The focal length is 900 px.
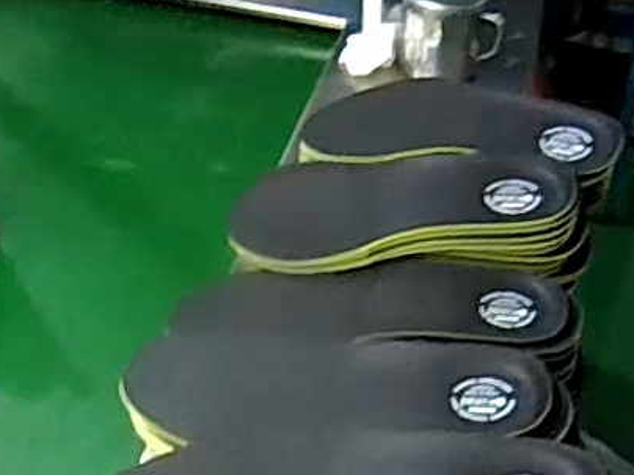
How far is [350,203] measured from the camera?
724 mm

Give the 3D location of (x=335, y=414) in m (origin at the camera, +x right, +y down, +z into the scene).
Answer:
(0.014, 0.120, 0.603)

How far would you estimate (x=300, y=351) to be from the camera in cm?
64.5

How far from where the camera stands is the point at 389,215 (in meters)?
0.71

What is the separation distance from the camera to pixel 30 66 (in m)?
1.14

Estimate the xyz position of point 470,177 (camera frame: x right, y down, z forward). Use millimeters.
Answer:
(122, -46, 697)

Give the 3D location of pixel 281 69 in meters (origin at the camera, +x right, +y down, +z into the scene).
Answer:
(-0.038, -0.201, 1.112)

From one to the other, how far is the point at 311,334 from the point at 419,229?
11.8 centimetres

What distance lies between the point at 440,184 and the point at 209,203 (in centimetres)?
27.8

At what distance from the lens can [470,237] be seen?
67.7cm

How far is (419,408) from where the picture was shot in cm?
59.2

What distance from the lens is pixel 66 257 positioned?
859 mm

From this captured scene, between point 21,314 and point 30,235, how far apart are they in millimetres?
94

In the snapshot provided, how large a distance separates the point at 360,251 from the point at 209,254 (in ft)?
0.66

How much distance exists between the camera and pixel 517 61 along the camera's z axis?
1133 millimetres

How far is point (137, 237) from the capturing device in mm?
871
